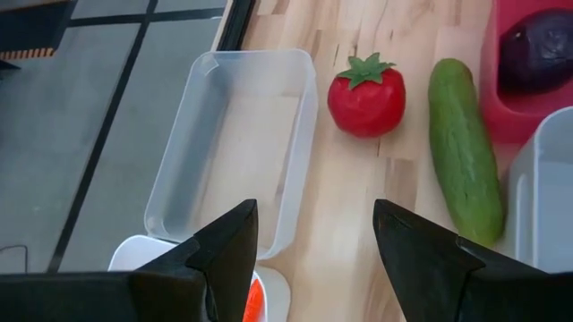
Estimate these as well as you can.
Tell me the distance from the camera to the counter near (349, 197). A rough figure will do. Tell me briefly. 274 mm or so.
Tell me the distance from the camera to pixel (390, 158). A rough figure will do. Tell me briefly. 273 mm or so.
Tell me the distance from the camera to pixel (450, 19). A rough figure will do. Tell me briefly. 298 mm or so.
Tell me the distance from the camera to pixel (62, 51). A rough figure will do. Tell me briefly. 2003 mm or so.
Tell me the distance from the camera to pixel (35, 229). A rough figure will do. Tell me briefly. 1550 mm or so.
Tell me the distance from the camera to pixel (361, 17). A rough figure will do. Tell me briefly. 331 mm or so.
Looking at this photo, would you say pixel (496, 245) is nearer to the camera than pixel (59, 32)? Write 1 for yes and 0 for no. 1
